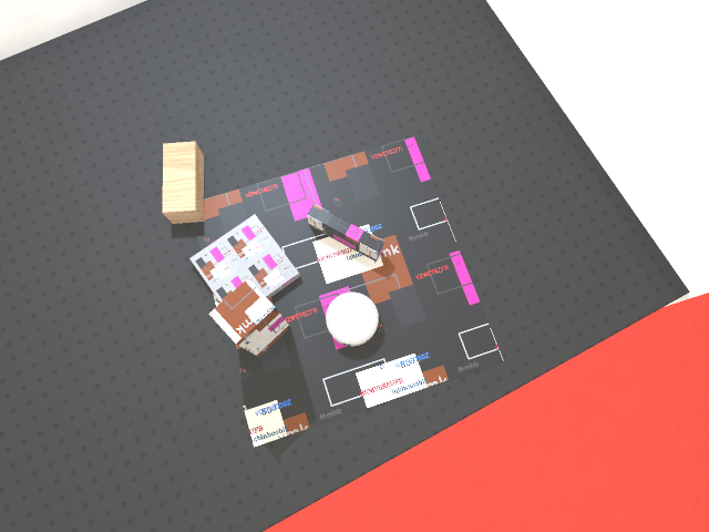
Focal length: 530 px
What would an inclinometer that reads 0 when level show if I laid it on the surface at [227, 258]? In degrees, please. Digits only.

0

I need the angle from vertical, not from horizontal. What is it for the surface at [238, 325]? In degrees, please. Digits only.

90

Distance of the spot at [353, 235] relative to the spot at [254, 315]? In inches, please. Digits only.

9.3

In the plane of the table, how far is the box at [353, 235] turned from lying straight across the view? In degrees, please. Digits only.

29

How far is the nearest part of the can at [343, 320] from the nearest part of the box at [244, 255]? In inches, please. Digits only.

2.9

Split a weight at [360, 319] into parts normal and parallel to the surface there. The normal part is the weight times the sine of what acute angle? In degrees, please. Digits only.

90

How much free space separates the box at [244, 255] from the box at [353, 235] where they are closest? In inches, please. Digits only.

2.6

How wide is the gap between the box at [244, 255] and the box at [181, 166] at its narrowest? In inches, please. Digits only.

2.0

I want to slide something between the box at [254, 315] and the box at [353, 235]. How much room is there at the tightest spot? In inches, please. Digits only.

6.0

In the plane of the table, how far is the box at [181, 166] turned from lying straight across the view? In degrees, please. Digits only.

85

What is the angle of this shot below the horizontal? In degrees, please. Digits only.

75

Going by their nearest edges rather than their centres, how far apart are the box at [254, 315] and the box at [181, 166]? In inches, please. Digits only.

7.4

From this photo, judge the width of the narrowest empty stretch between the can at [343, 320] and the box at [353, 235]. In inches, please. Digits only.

2.7

